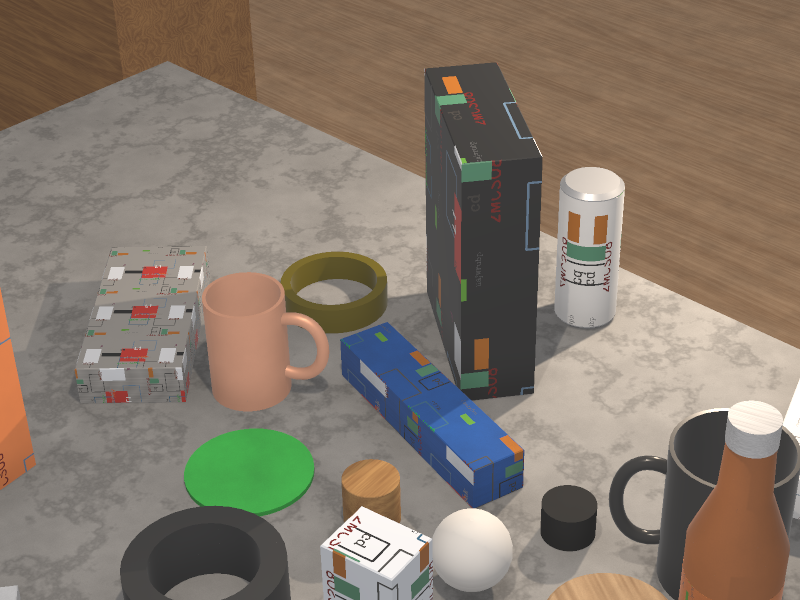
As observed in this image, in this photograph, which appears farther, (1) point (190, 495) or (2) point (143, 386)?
(2) point (143, 386)

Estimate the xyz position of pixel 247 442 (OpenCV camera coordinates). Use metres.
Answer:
(-0.119, 0.111, 1.191)

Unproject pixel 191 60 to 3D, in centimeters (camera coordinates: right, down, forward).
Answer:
(-37.2, -42.8, 273.0)

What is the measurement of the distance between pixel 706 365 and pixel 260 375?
14.53 inches

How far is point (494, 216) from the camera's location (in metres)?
1.139

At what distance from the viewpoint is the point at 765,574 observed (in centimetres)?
87.5

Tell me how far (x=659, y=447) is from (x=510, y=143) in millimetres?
264

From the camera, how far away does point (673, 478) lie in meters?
1.005

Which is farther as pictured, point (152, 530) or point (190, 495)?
point (190, 495)

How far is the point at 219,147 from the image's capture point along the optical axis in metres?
1.595

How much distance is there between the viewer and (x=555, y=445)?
1.187 m

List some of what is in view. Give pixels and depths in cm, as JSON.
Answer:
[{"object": "box", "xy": [144, 326], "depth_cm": 126.9}, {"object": "mug", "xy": [254, 341], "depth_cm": 119.2}]

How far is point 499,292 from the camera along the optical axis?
1178 millimetres

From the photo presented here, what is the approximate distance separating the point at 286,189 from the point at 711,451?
1.988 feet

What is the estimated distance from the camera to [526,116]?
318.8 centimetres

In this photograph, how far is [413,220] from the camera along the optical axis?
57.75 inches

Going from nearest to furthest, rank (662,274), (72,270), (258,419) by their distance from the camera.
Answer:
(258,419) < (72,270) < (662,274)

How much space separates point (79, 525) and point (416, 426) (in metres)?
0.261
